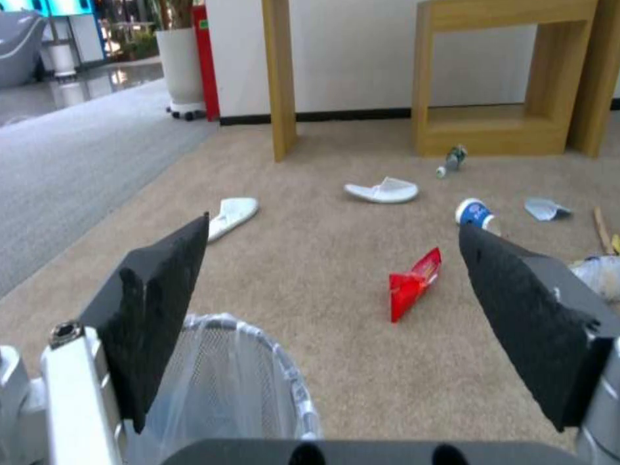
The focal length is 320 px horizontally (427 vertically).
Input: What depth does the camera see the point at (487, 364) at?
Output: Measured from the camera, the point at (487, 364) is 59.8cm away.
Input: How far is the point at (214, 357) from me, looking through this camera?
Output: Looking through the camera, the point at (214, 357) is about 34.6cm away.
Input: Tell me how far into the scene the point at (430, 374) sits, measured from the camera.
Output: From the lens, the point at (430, 374) is about 59.4cm away.
